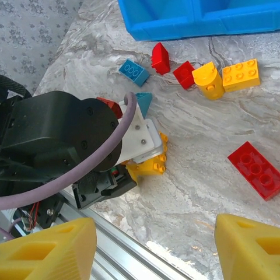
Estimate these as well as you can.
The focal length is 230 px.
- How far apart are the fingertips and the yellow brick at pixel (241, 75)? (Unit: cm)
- Close to 28.1cm.
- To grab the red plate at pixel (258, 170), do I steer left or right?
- Right for the red plate at pixel (258, 170).
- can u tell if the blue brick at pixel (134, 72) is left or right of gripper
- Left, that's it.
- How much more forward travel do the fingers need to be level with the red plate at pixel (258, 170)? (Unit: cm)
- 14.9cm more.
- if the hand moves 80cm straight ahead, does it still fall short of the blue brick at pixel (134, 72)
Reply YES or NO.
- NO.
